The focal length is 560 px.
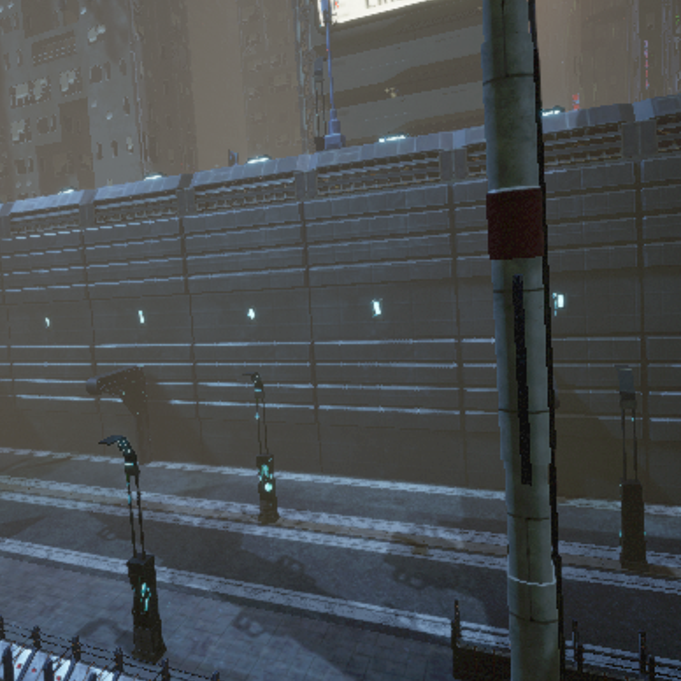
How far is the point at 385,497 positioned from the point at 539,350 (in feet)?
47.5

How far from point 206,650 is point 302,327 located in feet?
44.3

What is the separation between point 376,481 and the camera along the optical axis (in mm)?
24492

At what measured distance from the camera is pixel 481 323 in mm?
22652

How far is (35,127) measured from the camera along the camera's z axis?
1702 inches

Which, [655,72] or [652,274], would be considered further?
[655,72]

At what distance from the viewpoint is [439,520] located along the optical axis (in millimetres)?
20947

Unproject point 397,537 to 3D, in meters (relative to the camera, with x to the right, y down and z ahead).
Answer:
(1.72, 6.47, 19.64)

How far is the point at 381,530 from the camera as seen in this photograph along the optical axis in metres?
20.1

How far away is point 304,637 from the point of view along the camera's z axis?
14.6m

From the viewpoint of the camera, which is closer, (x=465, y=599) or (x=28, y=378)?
(x=465, y=599)

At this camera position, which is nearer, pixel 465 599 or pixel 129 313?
pixel 465 599

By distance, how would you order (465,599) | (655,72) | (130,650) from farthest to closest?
(655,72), (465,599), (130,650)

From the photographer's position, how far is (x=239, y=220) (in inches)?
961

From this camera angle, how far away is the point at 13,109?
4360 cm

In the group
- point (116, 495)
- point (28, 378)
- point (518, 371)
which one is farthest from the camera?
point (28, 378)

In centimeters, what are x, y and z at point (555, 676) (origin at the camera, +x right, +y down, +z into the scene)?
(350, 563, 1059)

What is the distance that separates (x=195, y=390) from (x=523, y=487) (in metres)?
19.1

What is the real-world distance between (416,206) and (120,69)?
31253mm

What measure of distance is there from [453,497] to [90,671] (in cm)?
1443

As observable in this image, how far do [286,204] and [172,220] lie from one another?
18.9 feet

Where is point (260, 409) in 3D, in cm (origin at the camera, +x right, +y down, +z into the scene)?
(-376, 309, 2552)

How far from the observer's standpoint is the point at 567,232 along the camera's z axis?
69.5ft
